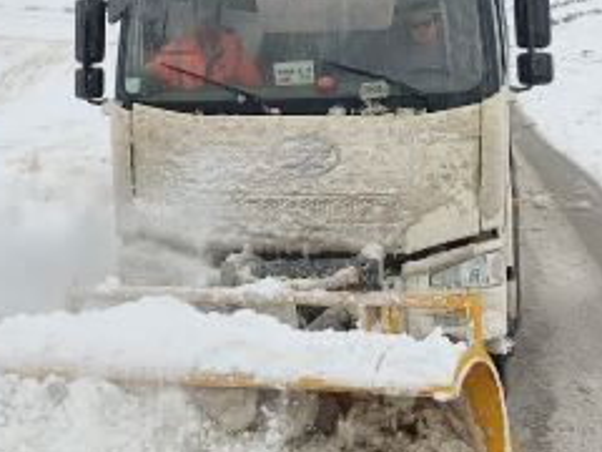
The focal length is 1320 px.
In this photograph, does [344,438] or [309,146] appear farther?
[309,146]

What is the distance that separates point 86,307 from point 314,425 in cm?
136

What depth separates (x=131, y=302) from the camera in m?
5.73

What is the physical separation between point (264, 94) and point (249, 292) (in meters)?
1.33

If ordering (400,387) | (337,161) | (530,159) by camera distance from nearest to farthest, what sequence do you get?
1. (400,387)
2. (337,161)
3. (530,159)

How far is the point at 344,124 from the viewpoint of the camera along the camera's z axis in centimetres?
645

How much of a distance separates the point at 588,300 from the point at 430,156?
3732 mm

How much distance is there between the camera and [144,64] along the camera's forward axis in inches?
268

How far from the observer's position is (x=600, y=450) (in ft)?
20.2

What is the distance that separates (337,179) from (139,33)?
135 centimetres

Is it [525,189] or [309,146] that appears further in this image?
[525,189]

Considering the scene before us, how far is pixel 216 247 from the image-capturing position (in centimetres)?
657

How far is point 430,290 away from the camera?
21.2 ft

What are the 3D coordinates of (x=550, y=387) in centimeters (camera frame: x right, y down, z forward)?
(139, 90, 736)

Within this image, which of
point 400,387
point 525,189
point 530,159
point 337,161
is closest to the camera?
point 400,387

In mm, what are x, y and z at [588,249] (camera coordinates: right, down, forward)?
(2599, 216, 11956)

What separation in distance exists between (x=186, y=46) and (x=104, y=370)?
2.18 metres

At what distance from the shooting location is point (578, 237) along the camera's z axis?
12.7m

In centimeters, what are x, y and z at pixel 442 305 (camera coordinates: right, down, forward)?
(57, 32, 531)

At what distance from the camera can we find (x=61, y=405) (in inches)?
211

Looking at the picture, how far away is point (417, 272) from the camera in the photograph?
6.45 metres

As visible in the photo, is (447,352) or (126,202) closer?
(447,352)

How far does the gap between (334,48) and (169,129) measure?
3.04ft
